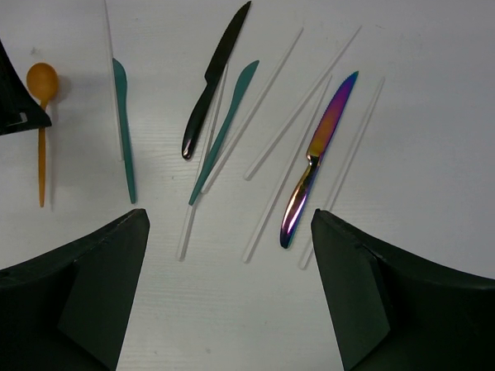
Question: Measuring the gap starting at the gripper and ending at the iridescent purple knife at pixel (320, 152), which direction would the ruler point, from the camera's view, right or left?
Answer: right

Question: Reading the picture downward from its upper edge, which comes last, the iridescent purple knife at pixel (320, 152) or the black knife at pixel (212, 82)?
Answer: the iridescent purple knife

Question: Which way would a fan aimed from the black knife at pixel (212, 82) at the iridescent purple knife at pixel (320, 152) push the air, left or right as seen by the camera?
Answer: right

